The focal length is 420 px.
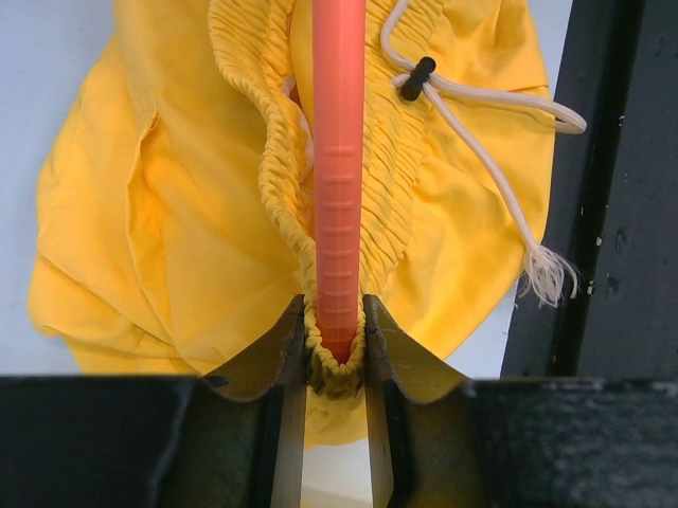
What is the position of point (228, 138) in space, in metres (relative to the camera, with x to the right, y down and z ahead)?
(-0.056, -0.059, 0.203)

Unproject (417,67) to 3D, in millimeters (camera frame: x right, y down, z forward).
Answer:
(35, -90, 194)

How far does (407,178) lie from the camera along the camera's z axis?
205 mm

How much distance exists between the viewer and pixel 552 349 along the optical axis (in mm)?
251

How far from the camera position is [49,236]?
0.705 ft

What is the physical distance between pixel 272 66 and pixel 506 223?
0.466 feet

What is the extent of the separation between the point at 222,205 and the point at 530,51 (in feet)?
0.63

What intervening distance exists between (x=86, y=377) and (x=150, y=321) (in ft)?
0.61

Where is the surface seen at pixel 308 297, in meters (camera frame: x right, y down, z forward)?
(-0.010, 0.013, 0.128)

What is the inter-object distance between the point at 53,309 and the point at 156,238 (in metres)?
0.06

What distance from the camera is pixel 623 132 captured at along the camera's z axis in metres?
0.25

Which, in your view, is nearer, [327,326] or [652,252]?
[327,326]

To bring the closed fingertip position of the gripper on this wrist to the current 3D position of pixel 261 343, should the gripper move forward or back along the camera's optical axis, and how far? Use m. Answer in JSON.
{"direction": "back", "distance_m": 0.052}

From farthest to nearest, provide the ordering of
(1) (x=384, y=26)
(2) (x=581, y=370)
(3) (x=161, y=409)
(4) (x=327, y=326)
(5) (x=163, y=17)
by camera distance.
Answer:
(2) (x=581, y=370)
(5) (x=163, y=17)
(1) (x=384, y=26)
(4) (x=327, y=326)
(3) (x=161, y=409)

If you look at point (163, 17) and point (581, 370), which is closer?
point (163, 17)

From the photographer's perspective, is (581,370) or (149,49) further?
(581,370)

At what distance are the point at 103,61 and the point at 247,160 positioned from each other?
117mm

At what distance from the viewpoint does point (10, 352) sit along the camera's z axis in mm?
248

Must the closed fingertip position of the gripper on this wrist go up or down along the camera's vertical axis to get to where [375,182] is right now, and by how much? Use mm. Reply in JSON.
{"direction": "up", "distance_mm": 53}

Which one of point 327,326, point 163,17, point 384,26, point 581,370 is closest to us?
point 327,326

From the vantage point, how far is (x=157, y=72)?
0.21 metres

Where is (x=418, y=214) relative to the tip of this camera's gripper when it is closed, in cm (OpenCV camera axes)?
(4.0, -3.9, 6.0)

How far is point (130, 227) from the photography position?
0.21 m

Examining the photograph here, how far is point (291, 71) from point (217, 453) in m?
0.20

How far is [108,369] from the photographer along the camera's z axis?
0.766 ft

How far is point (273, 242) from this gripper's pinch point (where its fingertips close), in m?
0.06

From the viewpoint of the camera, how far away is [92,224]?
0.22 meters
